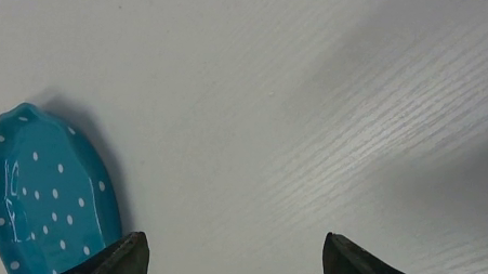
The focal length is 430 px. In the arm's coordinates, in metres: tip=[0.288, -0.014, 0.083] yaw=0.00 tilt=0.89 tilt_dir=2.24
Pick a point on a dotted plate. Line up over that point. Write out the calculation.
Dotted plate: at (53, 212)
Spot straight below the gripper: (335, 197)
Error right in the image: about -0.259 m
Error up in the image: about -0.048 m
Image right, in the arm's axes = (cos(yaw), sin(yaw)) = (cos(0.00), sin(0.00)) = (1.000, 0.000)
Image up, in the arm's axes = (-sin(yaw), cos(yaw)) = (0.000, 1.000)
Move = error right * image right + error up * image up = -0.259 * (1.000, 0.000) + (-0.048) * (0.000, 1.000) = (-0.259, -0.048) m
Goal = tip + move = (0.288, -0.014) + (-0.259, -0.048) = (0.029, -0.062) m
Length of the move = sqrt((-0.259)^2 + (-0.048)^2) = 0.263 m
Lined up before the move (within 0.02 m)? 0.263 >= 0.02, so no
